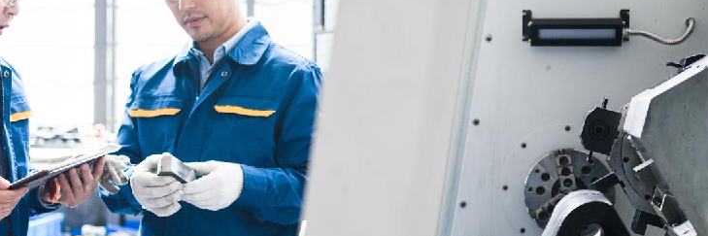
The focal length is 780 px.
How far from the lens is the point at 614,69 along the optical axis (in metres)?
2.19

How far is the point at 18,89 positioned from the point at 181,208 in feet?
1.56

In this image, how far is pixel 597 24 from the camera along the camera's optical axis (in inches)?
84.6

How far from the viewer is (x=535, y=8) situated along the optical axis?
7.16ft

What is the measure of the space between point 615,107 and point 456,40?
1868 mm

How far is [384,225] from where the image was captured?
0.43m

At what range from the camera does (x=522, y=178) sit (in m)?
2.21

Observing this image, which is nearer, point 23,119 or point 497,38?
point 23,119

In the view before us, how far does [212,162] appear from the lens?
1654mm

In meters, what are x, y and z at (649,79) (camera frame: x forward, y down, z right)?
(2.19, -0.10, 0.77)

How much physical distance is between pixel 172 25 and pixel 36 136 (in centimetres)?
112

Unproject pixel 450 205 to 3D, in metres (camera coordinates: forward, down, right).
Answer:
(2.23, 0.24, 0.26)

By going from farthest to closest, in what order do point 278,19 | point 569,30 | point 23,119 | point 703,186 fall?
1. point 278,19
2. point 569,30
3. point 23,119
4. point 703,186

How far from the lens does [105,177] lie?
5.68 feet

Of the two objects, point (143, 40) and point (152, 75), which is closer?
point (152, 75)

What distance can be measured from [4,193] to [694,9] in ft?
5.76

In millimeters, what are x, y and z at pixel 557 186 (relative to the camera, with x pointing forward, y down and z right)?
(2199, 185, 540)

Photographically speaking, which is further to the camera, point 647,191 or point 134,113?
point 134,113

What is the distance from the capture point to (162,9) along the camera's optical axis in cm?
492

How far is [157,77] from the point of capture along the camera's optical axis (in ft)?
6.15

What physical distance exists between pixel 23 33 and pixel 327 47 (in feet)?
10.4

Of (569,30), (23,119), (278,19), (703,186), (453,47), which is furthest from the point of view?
(278,19)

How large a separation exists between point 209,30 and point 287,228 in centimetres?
50
